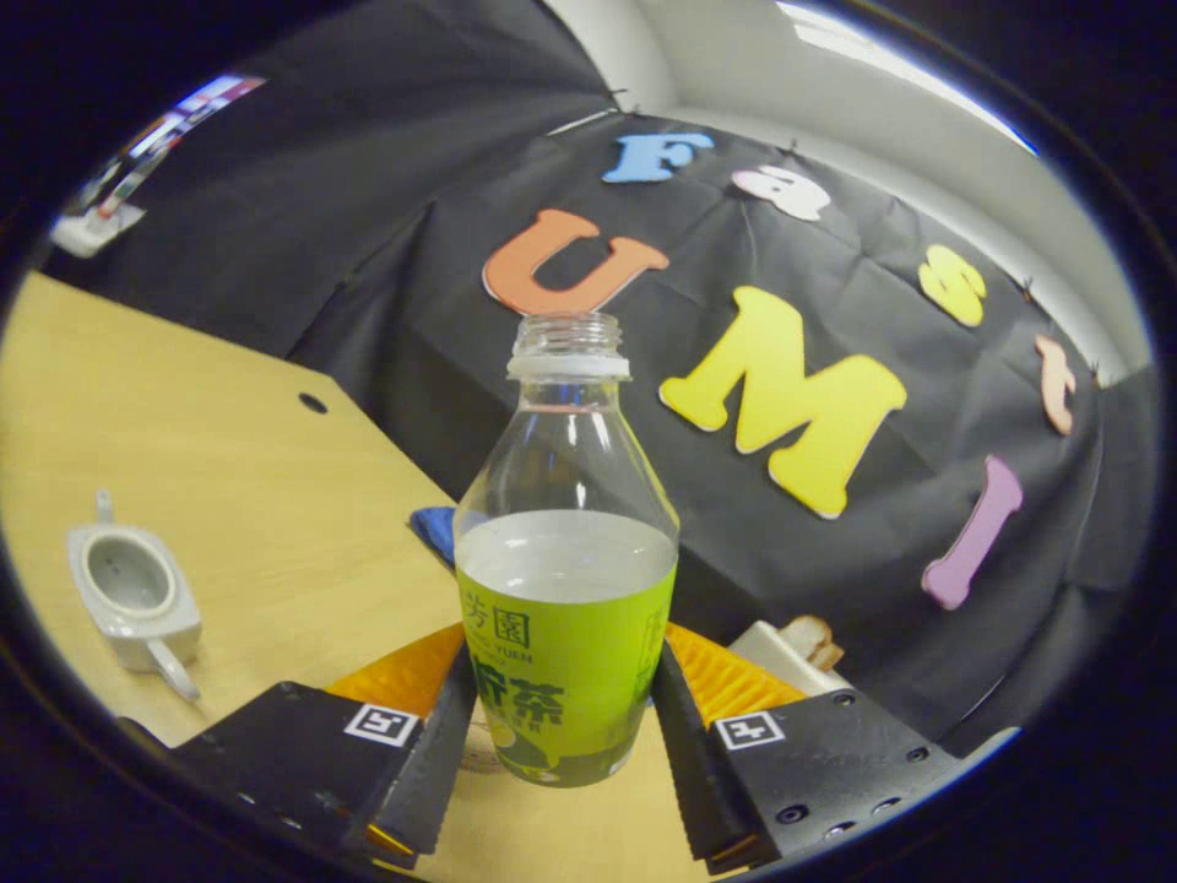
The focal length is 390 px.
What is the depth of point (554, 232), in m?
0.757
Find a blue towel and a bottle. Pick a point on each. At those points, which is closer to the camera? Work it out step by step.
Blue towel: pixel (429, 519), depth ≈ 44.3 cm
Bottle: pixel (565, 519), depth ≈ 9.3 cm
Comparison: 9.3 < 44.3
Answer: bottle
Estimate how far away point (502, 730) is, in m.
0.103
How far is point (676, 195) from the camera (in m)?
0.730
